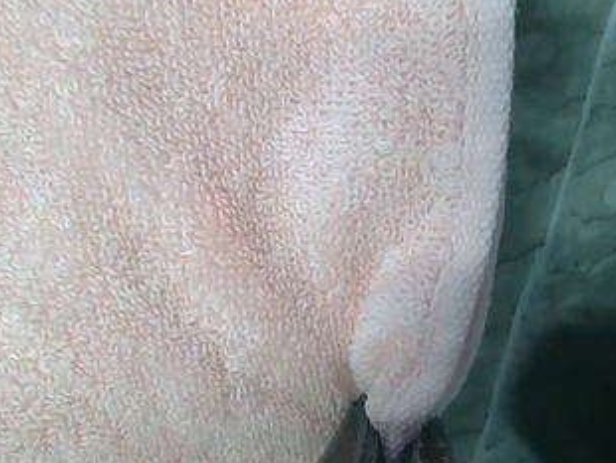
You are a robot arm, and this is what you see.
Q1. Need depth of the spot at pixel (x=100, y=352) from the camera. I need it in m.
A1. 0.154 m

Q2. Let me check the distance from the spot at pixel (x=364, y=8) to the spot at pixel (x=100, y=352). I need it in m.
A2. 0.080 m

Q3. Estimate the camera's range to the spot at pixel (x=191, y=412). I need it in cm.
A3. 15.5 cm

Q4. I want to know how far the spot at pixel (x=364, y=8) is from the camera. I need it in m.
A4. 0.134 m

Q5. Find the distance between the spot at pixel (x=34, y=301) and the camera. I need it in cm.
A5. 15.4 cm

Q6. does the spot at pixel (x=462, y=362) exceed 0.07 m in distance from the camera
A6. Yes

